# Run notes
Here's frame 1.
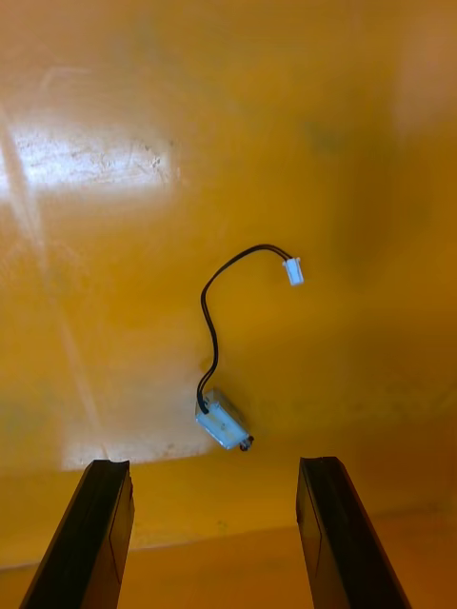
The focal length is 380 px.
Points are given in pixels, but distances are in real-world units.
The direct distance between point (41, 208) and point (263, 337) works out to 0.088m.
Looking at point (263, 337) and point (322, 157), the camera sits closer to point (322, 157).
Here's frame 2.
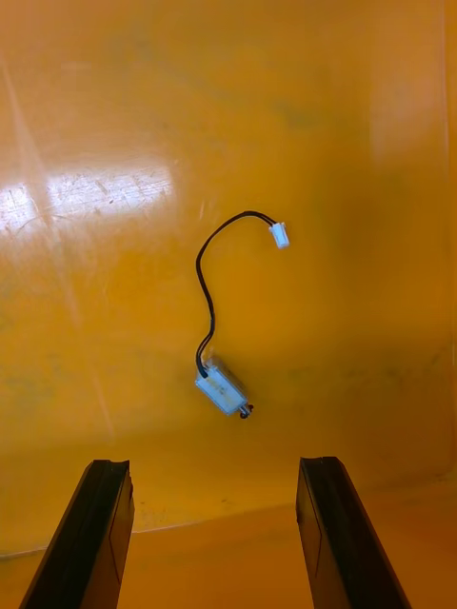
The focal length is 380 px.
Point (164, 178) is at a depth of 0.136m.
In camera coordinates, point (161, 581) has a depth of 0.154m.
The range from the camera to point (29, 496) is 0.169m.
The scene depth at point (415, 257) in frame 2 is 0.147m.
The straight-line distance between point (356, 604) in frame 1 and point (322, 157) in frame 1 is 0.112m.
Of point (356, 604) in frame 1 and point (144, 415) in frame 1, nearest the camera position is point (356, 604) in frame 1.
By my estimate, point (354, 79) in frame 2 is 0.130m from the camera.
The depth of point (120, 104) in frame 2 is 0.129m.
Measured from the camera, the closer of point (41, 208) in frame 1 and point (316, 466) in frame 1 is point (316, 466) in frame 1.
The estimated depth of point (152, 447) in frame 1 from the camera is 0.155m.
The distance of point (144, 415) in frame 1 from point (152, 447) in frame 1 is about 0.017m.
